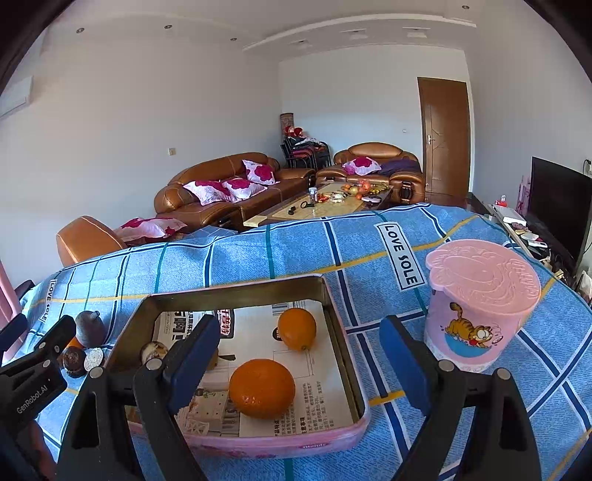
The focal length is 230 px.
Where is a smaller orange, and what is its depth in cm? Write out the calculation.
Position in the image: (297, 328)
Endpoints: (289, 349), (304, 309)
Apparent size = √((304 − 289)² + (349 − 309)²) = 43 px
True size ≈ 3.7 cm
Depth = focal length × true size ÷ apparent size = 230 × 3.7 ÷ 43 = 19.8 cm
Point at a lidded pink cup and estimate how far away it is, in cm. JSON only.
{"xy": [481, 303], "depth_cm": 10.5}
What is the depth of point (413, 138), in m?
3.100
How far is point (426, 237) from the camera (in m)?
0.266
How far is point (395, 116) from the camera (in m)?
3.055
